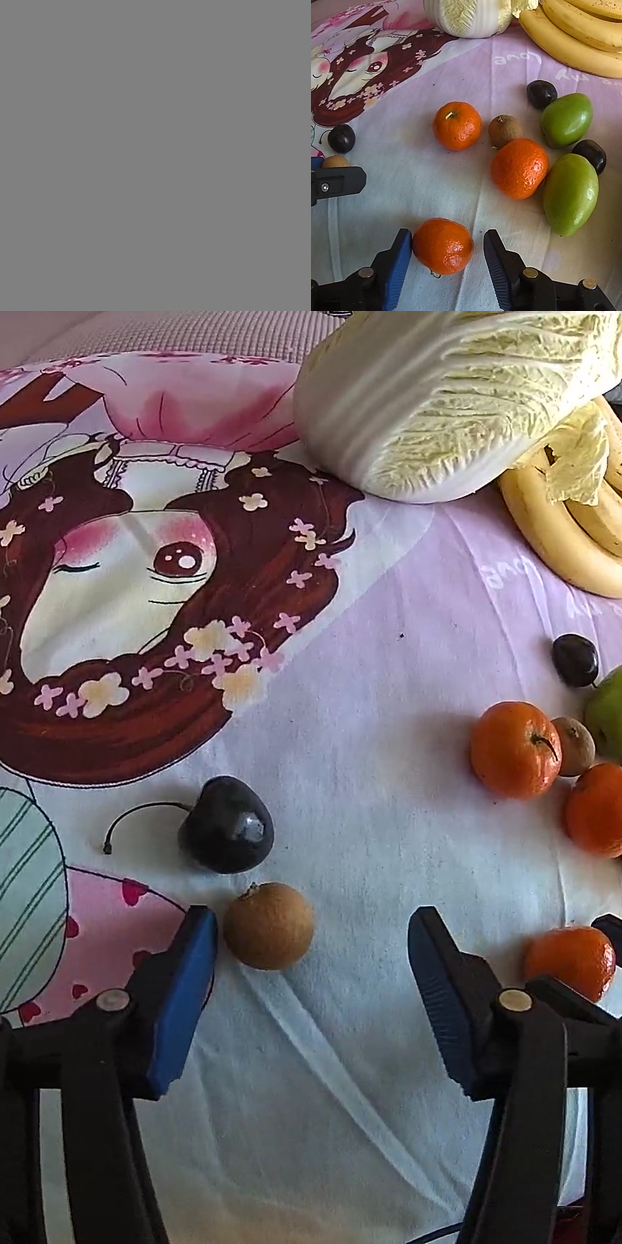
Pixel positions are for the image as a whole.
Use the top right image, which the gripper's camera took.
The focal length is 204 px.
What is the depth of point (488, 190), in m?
0.142
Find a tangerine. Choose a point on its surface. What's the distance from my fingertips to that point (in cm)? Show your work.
Where the fingertips would meet: pixel (447, 236), depth ≈ 12.9 cm
Tangerine: pixel (443, 246), depth ≈ 10.8 cm
Ahead = object depth − fingertip depth = 10.8 − 12.9 = -2.1 cm
Right of the fingertips ≈ -0.3 cm
Down from the fingertips ≈ 0.0 cm
Total distance = √(ahead² + right² + down²) = √((-2.1)² + (-0.3)² + 0.0²) = 2.1 cm
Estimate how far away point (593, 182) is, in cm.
10.3
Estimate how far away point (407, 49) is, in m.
0.215
